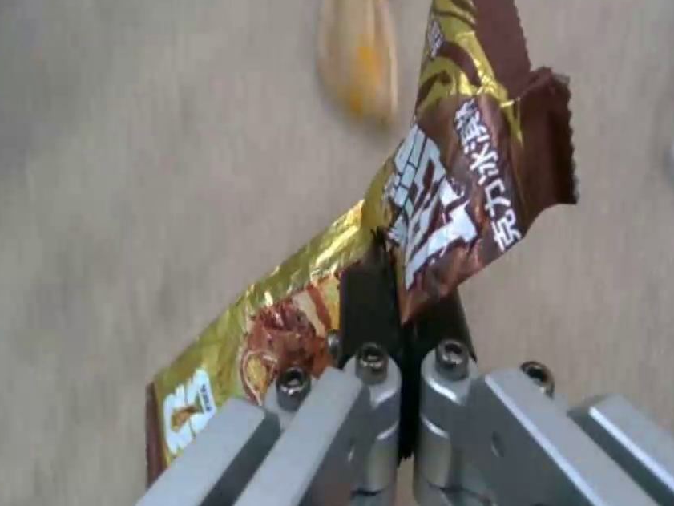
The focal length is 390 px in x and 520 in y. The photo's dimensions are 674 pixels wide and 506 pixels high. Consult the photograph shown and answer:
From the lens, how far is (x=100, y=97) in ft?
1.165

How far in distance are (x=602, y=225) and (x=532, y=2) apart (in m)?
0.211

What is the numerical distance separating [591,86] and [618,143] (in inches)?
2.10

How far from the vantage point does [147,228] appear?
30.4cm

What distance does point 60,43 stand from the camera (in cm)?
38.2

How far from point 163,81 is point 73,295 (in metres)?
0.165

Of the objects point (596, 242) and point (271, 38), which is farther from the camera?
point (271, 38)

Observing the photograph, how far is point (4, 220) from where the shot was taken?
0.308 meters

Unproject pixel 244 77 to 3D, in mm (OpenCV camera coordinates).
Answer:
(-86, -122, 364)

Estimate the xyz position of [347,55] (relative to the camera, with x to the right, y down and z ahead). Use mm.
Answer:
(9, -125, 328)

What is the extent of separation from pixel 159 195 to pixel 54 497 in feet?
0.548

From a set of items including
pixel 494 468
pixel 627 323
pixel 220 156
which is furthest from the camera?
pixel 220 156

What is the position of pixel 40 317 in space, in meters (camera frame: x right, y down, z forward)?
(-0.208, 0.034, 0.278)

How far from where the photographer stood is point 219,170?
1.062 ft

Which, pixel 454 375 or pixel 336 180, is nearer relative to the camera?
pixel 454 375

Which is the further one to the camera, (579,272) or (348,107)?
(348,107)

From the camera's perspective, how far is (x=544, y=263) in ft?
0.943

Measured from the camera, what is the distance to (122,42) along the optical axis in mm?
383

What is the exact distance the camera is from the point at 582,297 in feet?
0.907

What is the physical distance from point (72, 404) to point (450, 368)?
0.263 m

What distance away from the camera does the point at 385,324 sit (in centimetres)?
10.6

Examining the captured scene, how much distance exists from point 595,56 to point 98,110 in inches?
18.41

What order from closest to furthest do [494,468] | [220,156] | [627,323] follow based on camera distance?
[494,468], [627,323], [220,156]
